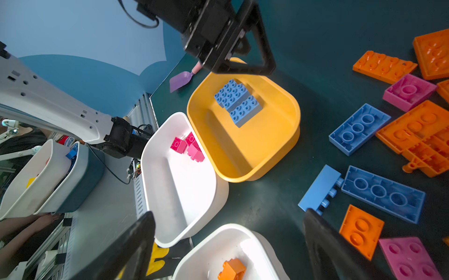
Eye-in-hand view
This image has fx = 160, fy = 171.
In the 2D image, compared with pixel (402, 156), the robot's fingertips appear lower.
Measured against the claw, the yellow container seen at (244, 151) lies right.
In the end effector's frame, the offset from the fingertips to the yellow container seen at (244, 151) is 0.041 m to the right, 0.092 m down and 0.203 m forward.
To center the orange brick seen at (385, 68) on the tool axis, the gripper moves 0.239 m to the right and 0.058 m up.
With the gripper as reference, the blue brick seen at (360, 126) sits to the right.
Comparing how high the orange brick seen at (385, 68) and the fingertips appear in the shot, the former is higher.
